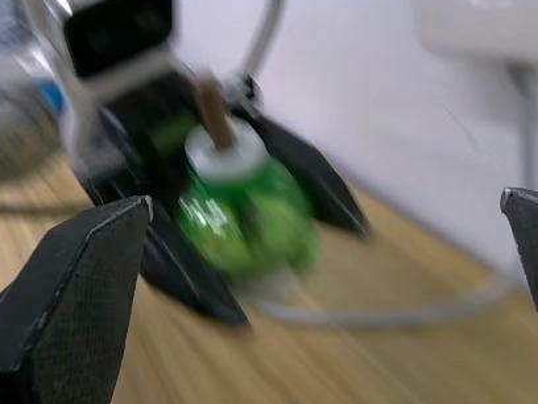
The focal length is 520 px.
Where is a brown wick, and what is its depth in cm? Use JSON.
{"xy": [210, 95], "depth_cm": 15.2}
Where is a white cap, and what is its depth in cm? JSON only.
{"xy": [241, 161], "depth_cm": 15.7}
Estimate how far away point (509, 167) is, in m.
0.295
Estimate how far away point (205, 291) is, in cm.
15.0
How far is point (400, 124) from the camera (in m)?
0.366
